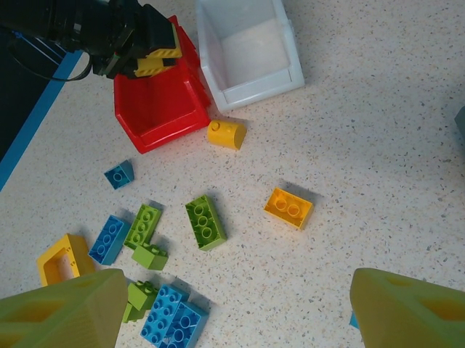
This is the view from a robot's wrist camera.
Along the gripper's forward direction, how far do the fingertips have left to the orange brick? (Unit: millimetres) A rough figure will do. Spell it out. Two hundred six millimetres.
Side of the orange brick with respect to the end effector: left or right? Right.
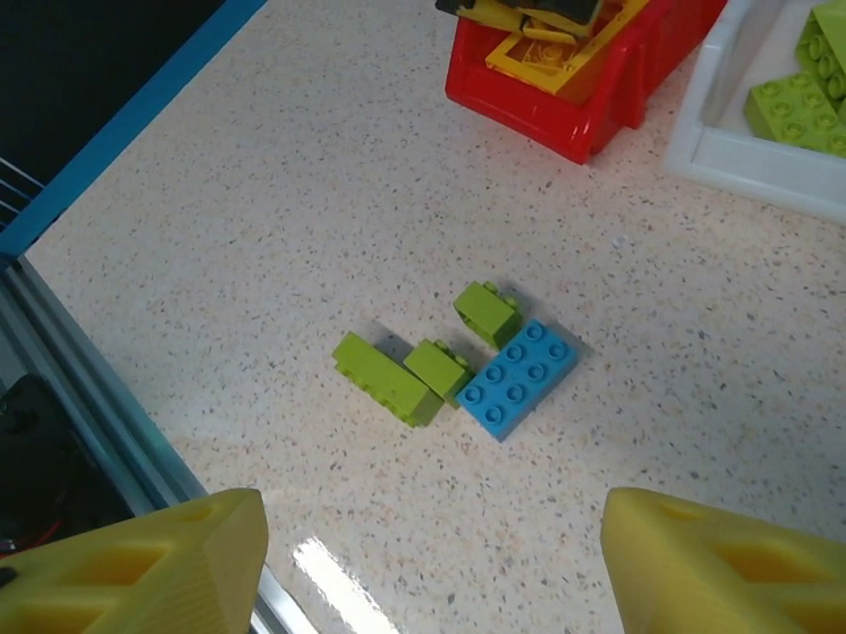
Along the gripper's forward direction, how far do the fingertips have left to the flat studded blue brick? (Unit: millimetres) A rough figure will do. Spell it out. One hundred sixty-eight millimetres.
Side of the flat studded blue brick with respect to the end effector: left or right? Right.
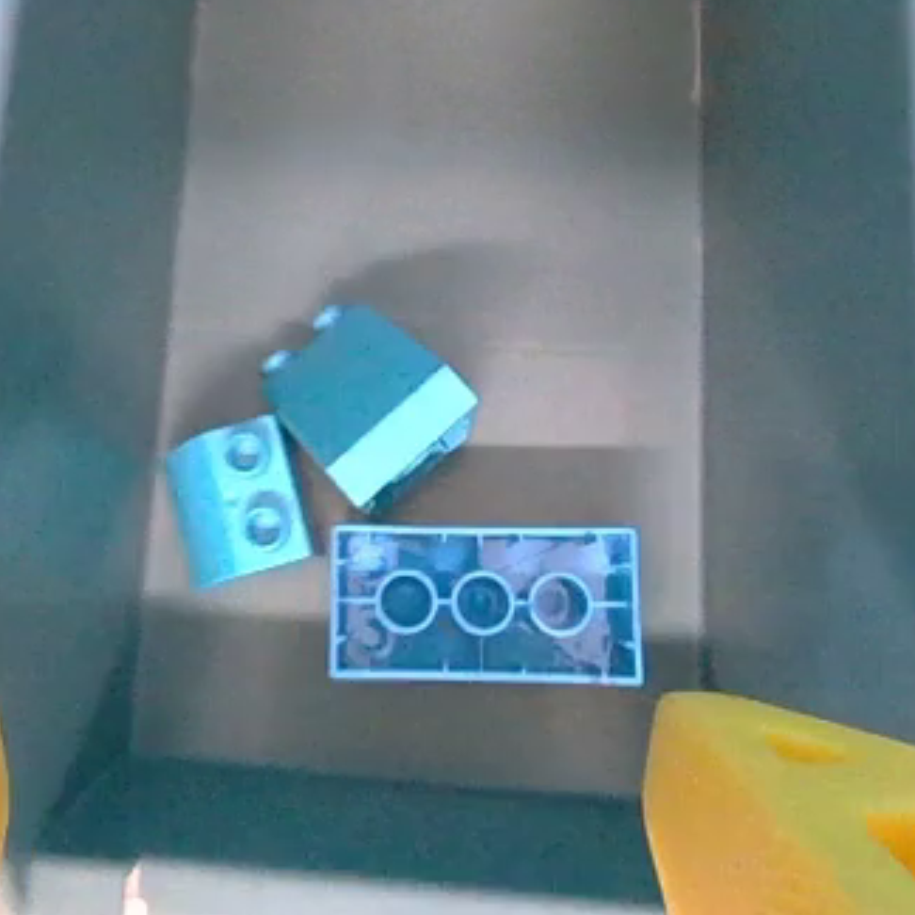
Along the gripper's forward direction, how far do the fingertips have left to the grey bin at pixel (x=811, y=216)? (Unit: millimetres) A rough figure will do. Spell it out. One hundred seventeen millimetres.
Side of the grey bin at pixel (x=811, y=216) with respect to the end effector: left or right? Right.
